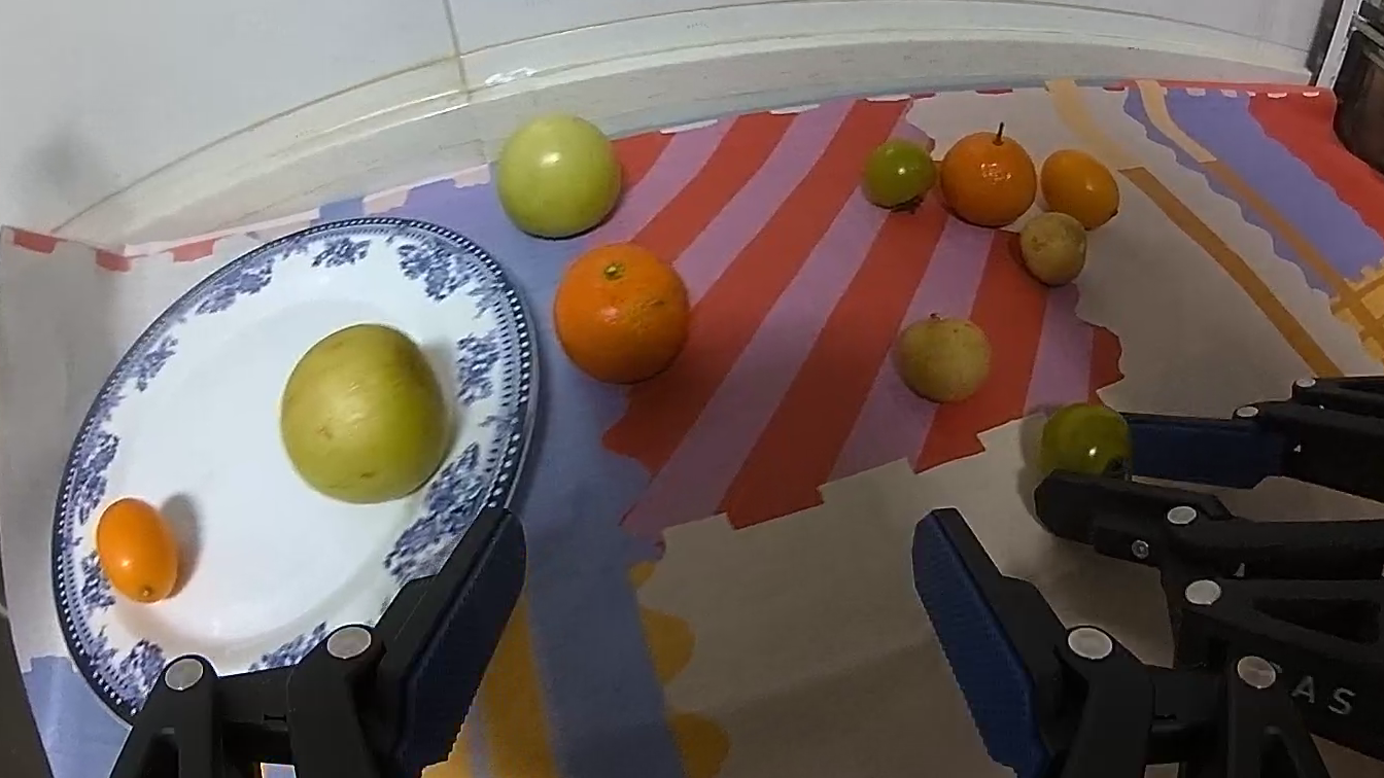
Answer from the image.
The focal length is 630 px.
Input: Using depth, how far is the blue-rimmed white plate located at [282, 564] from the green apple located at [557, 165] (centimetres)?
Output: ~16.5 cm
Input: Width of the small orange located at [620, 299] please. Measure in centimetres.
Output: ~3.8 cm
